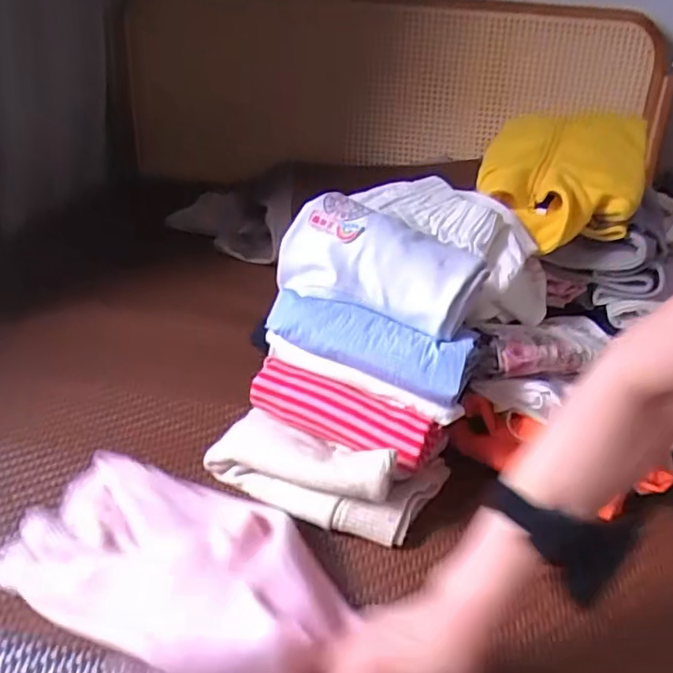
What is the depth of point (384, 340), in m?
0.609
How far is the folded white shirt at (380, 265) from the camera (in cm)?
64.9
